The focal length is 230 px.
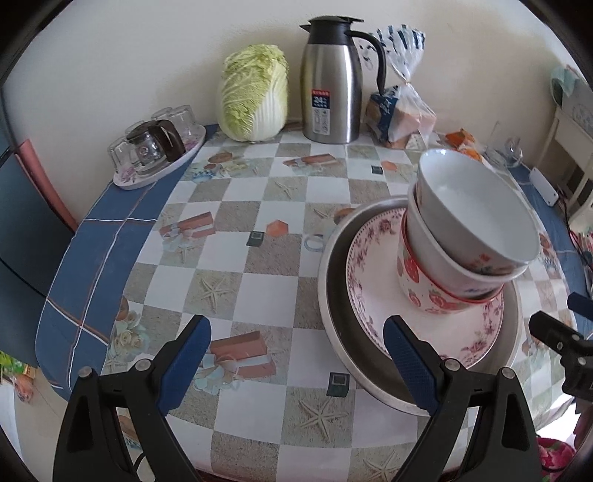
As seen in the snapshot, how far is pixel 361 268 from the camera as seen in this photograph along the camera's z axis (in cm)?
21.4

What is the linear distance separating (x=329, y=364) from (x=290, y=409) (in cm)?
5.9

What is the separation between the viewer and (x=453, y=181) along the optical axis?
0.149 metres

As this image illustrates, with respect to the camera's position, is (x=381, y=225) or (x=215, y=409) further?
(x=381, y=225)

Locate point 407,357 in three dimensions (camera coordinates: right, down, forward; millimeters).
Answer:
(48, 44, 81)

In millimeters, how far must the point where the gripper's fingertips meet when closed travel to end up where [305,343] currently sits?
103

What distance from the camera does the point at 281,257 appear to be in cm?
27.8

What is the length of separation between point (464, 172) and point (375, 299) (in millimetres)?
143

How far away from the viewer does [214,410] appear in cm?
17.8

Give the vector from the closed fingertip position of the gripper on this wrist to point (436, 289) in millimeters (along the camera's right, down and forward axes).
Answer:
(100, -10, 8)

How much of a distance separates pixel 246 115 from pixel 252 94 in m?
0.044

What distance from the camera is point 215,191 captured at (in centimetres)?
35.8

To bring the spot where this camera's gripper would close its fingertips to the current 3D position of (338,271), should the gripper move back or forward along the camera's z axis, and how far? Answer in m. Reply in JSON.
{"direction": "forward", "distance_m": 0.065}

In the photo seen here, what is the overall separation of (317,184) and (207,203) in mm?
181

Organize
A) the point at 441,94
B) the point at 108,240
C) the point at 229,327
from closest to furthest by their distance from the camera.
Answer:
1. the point at 229,327
2. the point at 108,240
3. the point at 441,94

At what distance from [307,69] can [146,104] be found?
0.496 m

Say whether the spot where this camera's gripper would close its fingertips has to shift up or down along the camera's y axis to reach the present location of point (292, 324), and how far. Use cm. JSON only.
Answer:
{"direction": "down", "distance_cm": 3.8}

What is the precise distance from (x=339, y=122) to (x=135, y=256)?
1.439 feet

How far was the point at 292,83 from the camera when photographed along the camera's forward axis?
1.399 feet

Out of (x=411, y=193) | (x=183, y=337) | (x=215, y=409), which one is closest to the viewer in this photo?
(x=183, y=337)

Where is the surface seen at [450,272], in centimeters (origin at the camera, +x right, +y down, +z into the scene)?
(9.6, 1.1, 11.8)

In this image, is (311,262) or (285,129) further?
(285,129)

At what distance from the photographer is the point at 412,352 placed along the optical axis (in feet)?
0.256

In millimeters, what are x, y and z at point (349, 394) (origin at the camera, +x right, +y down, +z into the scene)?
(51, 133, 184)

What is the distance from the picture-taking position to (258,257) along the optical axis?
0.280m

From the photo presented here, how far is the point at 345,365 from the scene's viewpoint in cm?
14.9
